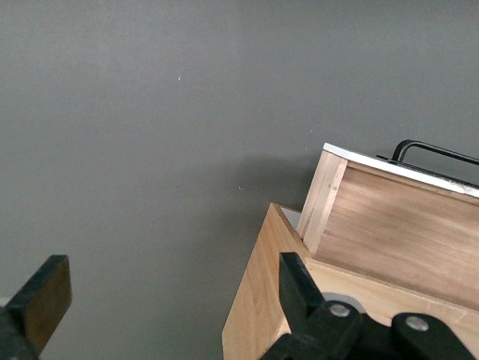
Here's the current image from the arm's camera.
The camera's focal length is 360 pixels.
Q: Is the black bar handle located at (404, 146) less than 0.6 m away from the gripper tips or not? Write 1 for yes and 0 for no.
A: 1
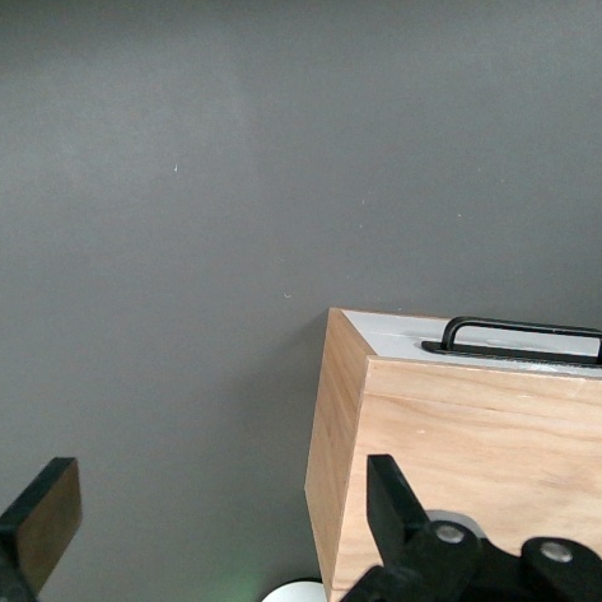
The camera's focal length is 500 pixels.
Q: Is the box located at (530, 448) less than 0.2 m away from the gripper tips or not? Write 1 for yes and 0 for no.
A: 0
